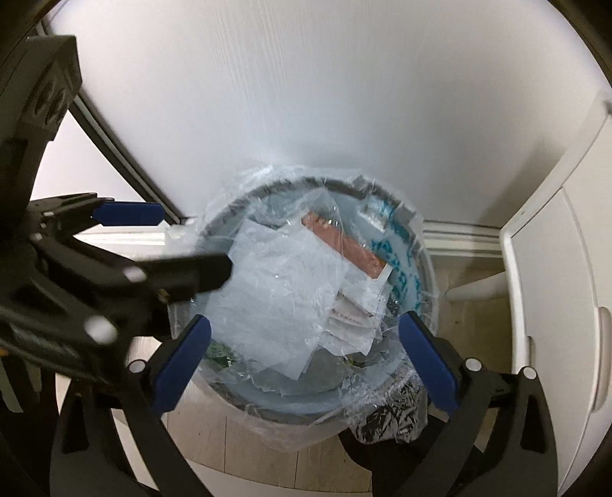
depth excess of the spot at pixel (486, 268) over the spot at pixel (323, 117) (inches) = 8.8
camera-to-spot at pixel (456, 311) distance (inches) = 20.5
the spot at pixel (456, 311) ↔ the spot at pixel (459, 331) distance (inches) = 2.3
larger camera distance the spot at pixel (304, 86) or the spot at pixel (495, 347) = spot at pixel (495, 347)
